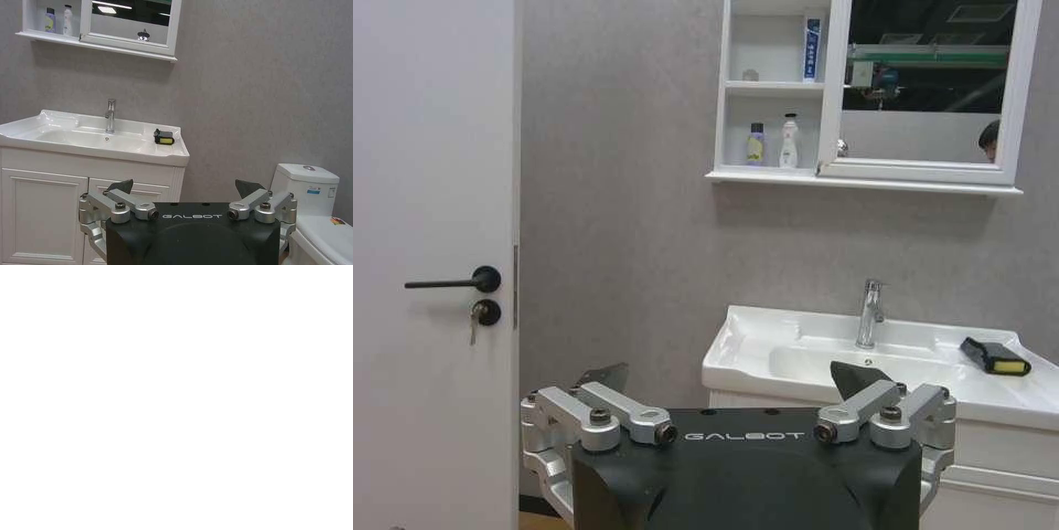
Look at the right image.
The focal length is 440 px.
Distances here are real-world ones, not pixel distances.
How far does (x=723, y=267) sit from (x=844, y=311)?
0.369m

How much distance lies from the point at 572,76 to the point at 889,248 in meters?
1.030

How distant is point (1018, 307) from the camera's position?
114.8 cm

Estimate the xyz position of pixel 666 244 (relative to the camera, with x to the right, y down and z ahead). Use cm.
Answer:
(-12.7, -7.6, 126.7)

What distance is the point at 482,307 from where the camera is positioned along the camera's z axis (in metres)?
0.749

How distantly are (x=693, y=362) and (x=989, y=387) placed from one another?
0.760 metres

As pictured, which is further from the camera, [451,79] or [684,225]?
[684,225]

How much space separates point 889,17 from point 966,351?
2.759 ft

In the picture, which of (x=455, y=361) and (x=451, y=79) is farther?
(x=455, y=361)

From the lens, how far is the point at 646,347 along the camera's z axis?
1317mm

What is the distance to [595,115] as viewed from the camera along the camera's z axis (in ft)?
4.093

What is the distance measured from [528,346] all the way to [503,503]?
1.995 feet

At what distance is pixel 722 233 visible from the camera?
1240 mm

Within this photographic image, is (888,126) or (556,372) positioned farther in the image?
(556,372)

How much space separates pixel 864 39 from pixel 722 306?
0.784 meters

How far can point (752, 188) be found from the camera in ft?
3.854

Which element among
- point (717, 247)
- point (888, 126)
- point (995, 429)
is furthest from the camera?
point (717, 247)

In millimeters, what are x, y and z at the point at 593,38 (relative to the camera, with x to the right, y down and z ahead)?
(-335, -665, 1214)

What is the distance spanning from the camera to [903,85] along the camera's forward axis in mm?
1035

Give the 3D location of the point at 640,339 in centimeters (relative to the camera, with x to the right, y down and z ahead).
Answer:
(-21.0, 21.2, 131.6)

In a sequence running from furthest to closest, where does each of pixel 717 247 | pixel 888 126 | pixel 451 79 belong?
pixel 717 247 → pixel 888 126 → pixel 451 79

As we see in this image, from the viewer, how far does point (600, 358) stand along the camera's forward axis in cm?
134.3

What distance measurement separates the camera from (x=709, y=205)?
1235 mm
